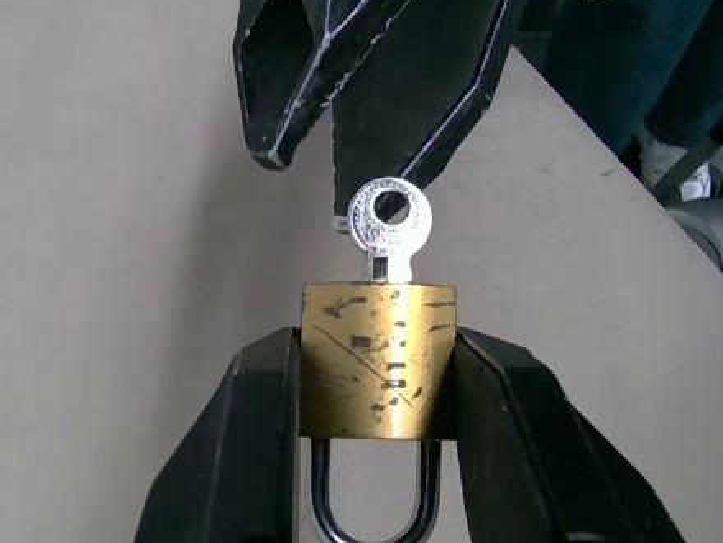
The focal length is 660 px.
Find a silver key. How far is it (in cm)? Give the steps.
Location: (386, 242)
Endpoints: (349, 230), (429, 230)
Apparent span = 429 - 349 = 80 px
Actual span ≈ 1.3 cm
Depth = focal length × actual span / apparent span = 660 × 1.3 / 80 = 10.7 cm
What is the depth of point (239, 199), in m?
0.24
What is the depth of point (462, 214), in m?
0.24
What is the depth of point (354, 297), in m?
0.09
